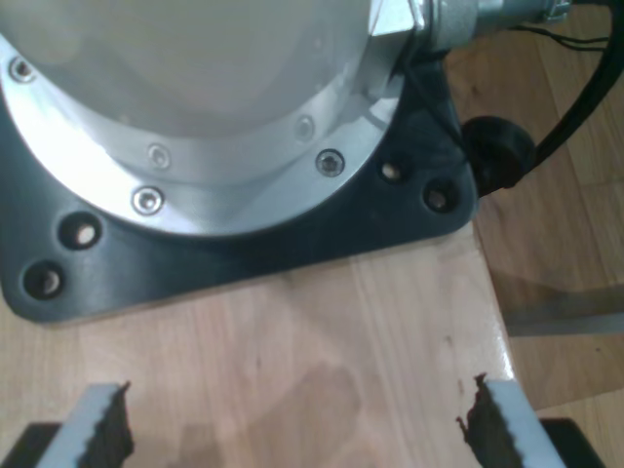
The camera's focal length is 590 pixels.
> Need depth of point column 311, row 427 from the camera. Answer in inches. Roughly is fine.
~7 inches
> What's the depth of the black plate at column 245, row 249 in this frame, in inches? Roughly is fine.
~7 inches
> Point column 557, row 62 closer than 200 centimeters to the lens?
yes
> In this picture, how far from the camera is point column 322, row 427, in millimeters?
~181 millimeters
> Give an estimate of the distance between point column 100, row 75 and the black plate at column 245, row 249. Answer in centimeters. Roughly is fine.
~9 centimeters
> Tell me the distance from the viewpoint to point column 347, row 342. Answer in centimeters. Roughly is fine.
~19 centimeters
